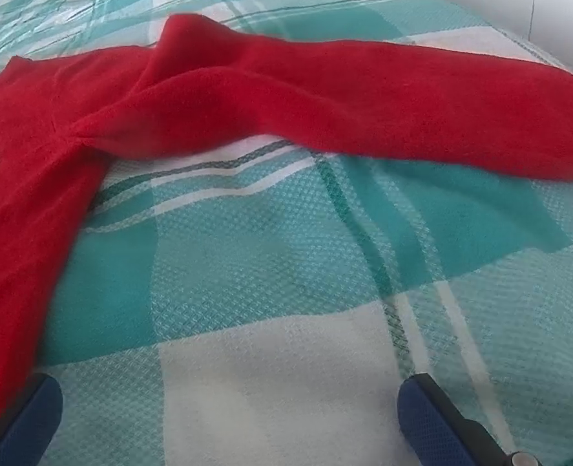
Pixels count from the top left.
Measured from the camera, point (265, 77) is 7.4 inches away.
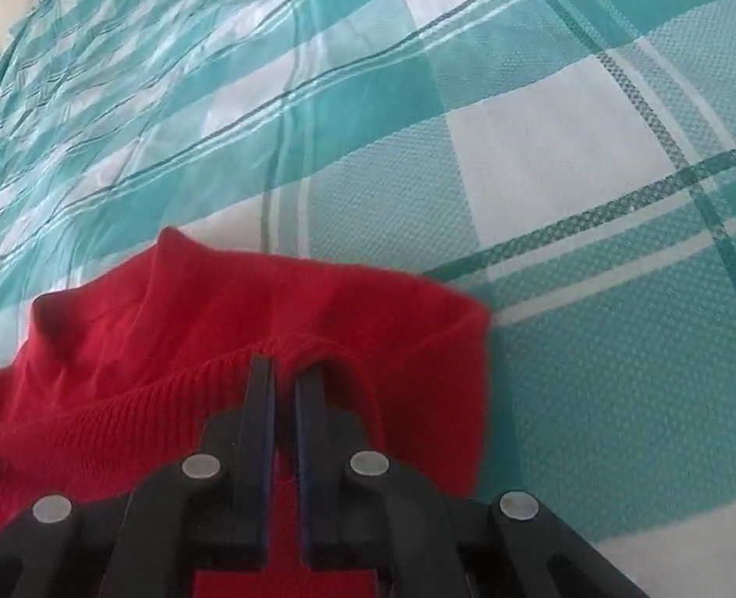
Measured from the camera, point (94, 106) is 24.1 inches away.
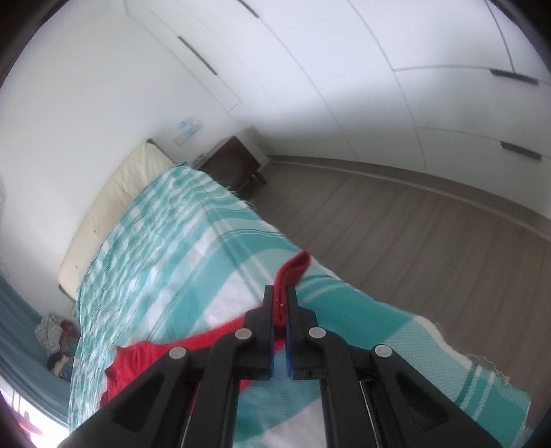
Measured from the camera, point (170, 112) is 55.5 inches away.
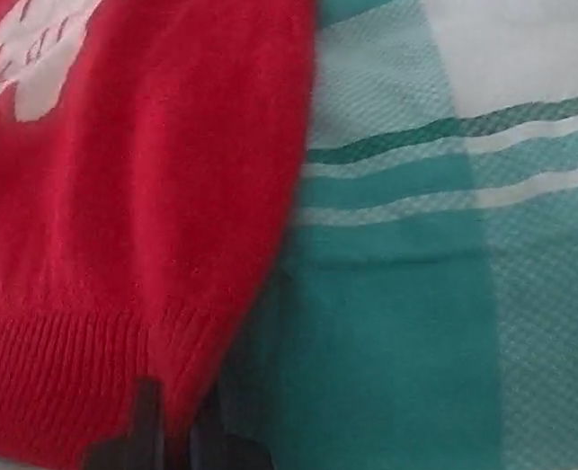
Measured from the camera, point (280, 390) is 5.7 inches away.
